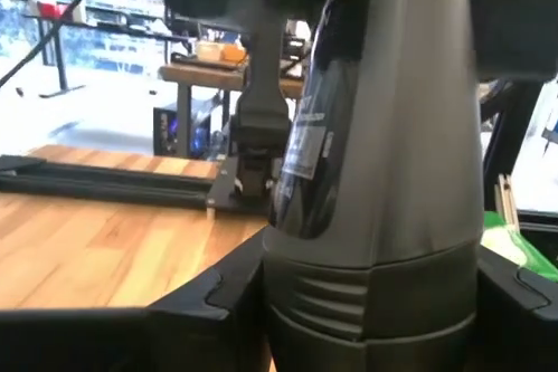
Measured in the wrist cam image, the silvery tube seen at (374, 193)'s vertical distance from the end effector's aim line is 31 mm up.
